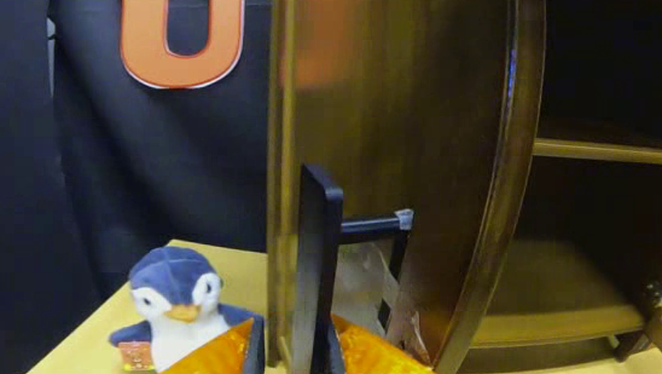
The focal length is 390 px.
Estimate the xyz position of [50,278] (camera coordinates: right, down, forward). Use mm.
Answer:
(-615, 254, 677)

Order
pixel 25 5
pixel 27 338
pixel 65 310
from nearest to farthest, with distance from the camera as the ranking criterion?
pixel 25 5, pixel 27 338, pixel 65 310

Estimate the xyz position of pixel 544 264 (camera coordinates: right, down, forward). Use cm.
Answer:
(38.6, 16.6, 61.4)

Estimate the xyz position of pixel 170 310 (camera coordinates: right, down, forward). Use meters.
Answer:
(-0.161, 0.149, 0.358)

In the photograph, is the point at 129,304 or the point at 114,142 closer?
the point at 129,304

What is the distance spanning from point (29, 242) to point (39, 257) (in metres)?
0.048

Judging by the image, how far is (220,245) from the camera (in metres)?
0.895

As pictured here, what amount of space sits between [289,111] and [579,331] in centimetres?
50.7

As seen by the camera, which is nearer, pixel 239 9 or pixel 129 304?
pixel 129 304

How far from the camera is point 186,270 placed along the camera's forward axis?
37.1 centimetres

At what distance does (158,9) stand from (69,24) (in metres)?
0.208

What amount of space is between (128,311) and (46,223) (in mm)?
344

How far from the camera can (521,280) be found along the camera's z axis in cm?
57.3

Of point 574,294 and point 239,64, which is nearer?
point 574,294

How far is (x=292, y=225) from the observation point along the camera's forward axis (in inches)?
14.65

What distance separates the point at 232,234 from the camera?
0.883 metres

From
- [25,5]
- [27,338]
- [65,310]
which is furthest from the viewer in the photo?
[65,310]

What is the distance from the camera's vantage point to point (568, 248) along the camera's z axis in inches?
26.00

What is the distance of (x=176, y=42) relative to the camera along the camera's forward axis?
2.314 feet

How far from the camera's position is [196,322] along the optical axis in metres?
0.389

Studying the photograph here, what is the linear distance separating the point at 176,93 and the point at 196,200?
276 millimetres

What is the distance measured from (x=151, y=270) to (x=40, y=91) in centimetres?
56.3

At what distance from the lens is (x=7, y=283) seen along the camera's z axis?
0.571 metres
